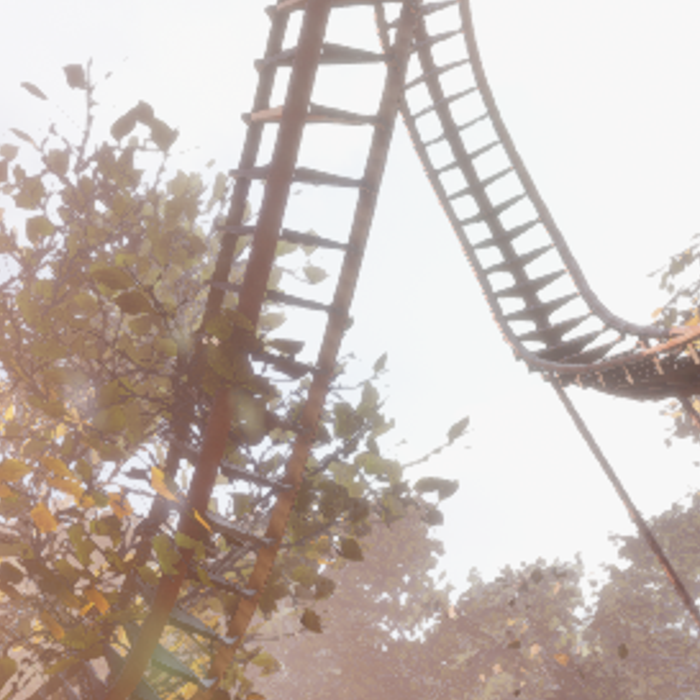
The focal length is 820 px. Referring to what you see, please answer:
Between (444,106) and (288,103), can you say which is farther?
(444,106)

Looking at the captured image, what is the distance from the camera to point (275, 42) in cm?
1338

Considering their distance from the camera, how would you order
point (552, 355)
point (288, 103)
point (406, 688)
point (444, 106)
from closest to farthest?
point (288, 103) → point (552, 355) → point (444, 106) → point (406, 688)

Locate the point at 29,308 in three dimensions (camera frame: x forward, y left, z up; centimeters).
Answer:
(1283, 532, 69)

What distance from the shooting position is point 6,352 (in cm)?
1313

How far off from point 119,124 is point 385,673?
5758 cm

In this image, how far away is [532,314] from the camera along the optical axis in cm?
2291

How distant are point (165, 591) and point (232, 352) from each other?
4.06 metres

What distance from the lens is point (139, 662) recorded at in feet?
41.4

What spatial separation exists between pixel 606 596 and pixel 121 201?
67.1 metres

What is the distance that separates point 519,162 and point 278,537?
1494 cm

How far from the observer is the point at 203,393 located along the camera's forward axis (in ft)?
39.7

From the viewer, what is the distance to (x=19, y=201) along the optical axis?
14615 mm

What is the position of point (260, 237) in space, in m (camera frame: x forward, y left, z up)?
(11.86, 1.37, 1.60)

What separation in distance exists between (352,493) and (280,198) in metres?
8.16

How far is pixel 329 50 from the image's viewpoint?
40.2ft

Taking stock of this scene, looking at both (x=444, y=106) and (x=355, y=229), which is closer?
(x=355, y=229)

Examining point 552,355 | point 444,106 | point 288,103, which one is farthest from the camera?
point 444,106

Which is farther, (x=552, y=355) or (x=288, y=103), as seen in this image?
(x=552, y=355)

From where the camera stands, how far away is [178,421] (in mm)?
12386

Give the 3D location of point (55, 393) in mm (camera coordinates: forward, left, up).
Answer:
(13725, 5234, -759)

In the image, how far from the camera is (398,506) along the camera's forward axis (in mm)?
17483

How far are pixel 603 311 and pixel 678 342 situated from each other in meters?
6.59
